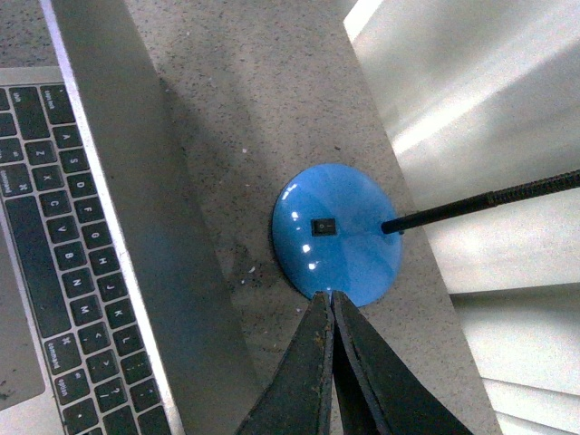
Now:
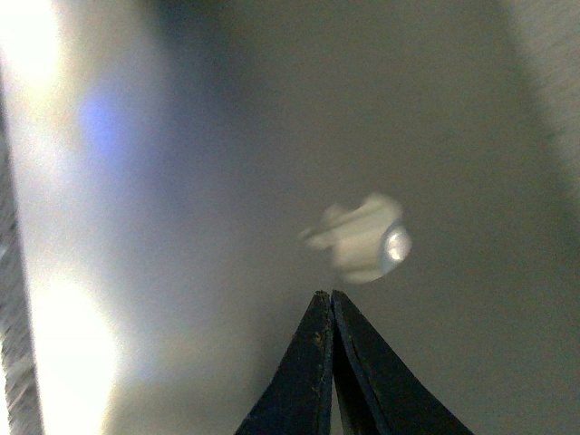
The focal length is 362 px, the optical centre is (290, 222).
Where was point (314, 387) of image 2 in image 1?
on the gripper
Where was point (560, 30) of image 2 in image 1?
[257, 108]
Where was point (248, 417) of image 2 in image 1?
on the gripper
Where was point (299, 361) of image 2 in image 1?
on the gripper
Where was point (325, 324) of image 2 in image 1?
on the gripper
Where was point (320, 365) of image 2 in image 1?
on the gripper
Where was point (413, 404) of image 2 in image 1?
on the gripper
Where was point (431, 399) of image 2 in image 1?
on the gripper
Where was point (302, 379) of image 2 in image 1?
on the gripper
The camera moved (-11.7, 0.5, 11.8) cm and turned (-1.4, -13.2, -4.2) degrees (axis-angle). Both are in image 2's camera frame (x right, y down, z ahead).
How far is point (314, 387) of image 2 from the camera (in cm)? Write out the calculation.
Match in image 1: it moves with the camera, so can't triangulate
Estimated depth ≈ 6.5 cm
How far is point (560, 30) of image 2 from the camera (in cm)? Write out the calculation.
Match in image 1: (257, 108)
Lens distortion: small
With the camera's turn undone = (257, 108) rotated by (1.4, 13.2, 4.2) degrees = (350, 98)
Shift in x = 350 - 560 = -210 px
Pixels from centre = 350 - 290 = 60 px
Depth = (focal length × move right - pixels from centre × move ahead) / shift = (362 × (-11.7) - 60 × 11.8) / (-210) = (-4235.4 - 708) / (-210) = -4943.4 / (-210) = 23.5 cm
